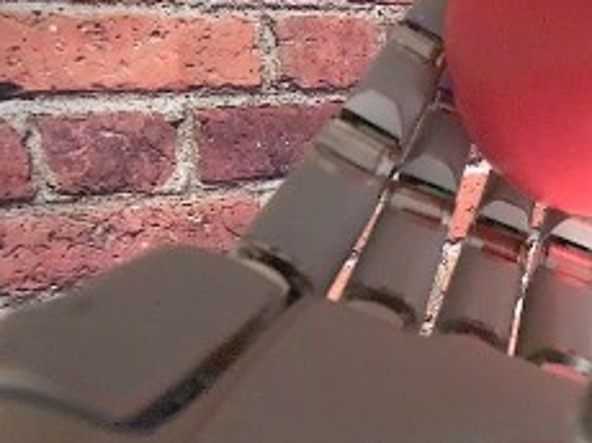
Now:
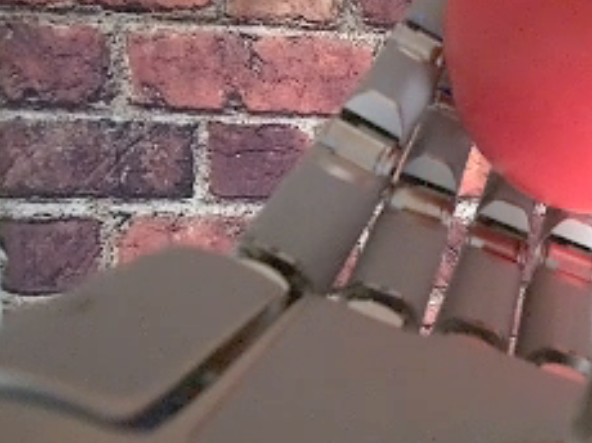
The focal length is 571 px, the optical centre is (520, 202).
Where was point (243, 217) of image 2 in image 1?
out of view
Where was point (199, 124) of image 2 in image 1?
out of view
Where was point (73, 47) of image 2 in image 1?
out of view
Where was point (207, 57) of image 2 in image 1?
out of view
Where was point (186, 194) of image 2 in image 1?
out of view
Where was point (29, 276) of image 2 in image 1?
out of view
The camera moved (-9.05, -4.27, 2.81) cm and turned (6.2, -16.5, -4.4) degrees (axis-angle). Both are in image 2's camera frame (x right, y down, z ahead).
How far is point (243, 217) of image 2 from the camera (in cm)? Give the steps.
Same point in image 1: out of view, so can't triangulate
Estimated depth ~ 47.4 cm
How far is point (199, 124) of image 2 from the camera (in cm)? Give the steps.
Same point in image 1: out of view, so can't triangulate
Estimated depth ~ 46.1 cm
